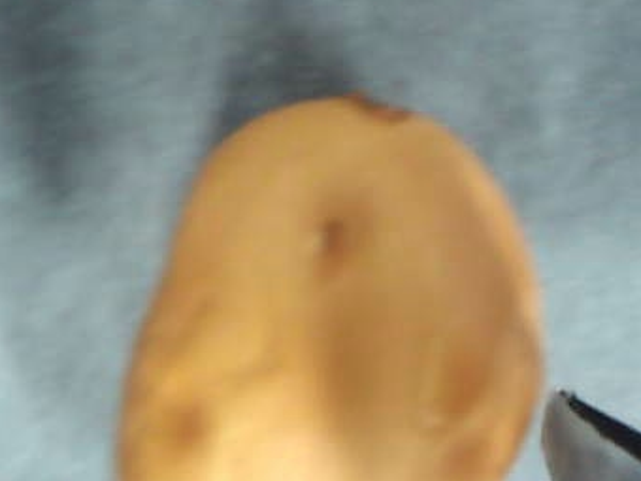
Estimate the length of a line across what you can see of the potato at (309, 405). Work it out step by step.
Real span ≈ 6.5 cm
Endpoints: (134, 345), (508, 474)
Span in pixels = √((508 − 134)² + (474 − 345)²) = 396 px
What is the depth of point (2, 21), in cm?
15.6
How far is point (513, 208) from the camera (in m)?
0.17
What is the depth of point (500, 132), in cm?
16.3
